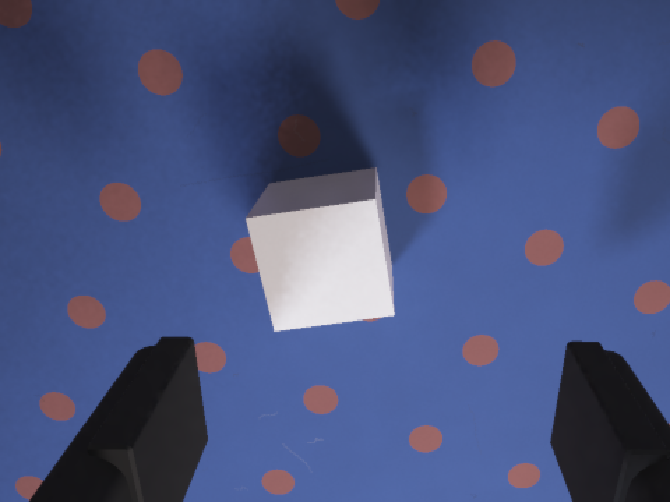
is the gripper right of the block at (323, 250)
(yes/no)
Yes

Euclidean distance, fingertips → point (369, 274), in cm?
2.6 centimeters

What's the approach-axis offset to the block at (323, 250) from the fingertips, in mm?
20 millimeters

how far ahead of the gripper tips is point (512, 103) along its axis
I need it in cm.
4.9 centimeters

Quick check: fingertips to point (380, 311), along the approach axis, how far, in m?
0.020 meters

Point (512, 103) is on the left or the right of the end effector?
Right

